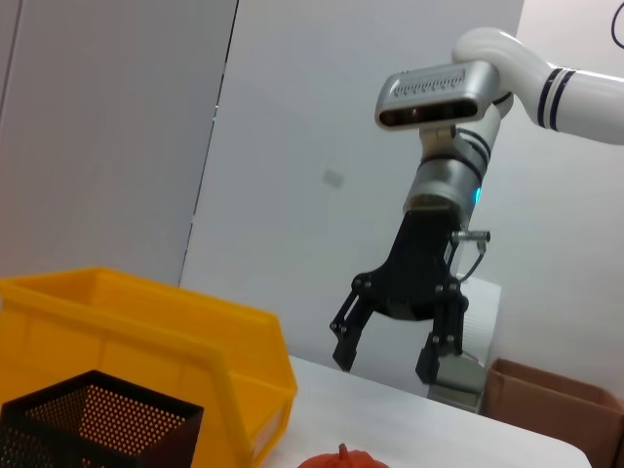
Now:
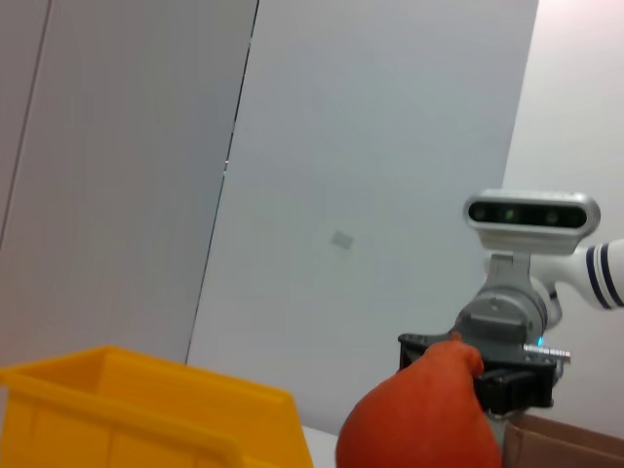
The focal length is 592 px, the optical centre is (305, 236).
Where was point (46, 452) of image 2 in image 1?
[39, 358]
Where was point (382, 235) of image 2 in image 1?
[373, 173]
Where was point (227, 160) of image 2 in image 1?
[220, 93]
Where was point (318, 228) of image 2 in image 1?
[309, 165]
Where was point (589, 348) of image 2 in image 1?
[573, 299]
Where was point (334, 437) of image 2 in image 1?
[323, 367]
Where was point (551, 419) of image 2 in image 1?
[531, 366]
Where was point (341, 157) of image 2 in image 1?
[335, 93]
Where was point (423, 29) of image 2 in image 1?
out of view
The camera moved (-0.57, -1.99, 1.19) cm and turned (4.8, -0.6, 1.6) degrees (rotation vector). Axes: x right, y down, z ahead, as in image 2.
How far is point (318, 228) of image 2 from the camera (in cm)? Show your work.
In image 1: (309, 165)
Lens distortion: small
With the camera's turn undone = (309, 165) rotated by (-4.8, 0.6, -1.6) degrees = (314, 215)
Disparity in y = 215 - 228 = -13 px
Pixels from centre = 215 - 236 = -21 px
Depth = (focal length × move down - pixels from centre × move ahead) / disparity = (592 × (-1.99) - (-21) × 1.19) / (-13) = (-1178.08 - (-24.99)) / (-13) = -1153.09 / (-13) = 88.7 cm
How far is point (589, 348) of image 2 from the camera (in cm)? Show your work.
In image 1: (573, 299)
Lens distortion: small
With the camera's turn undone = (573, 299) rotated by (-4.8, 0.6, -1.6) degrees = (586, 342)
Disparity in y = 342 - 348 = -6 px, too small to triangulate
Estimated depth ≈ 280.4 cm
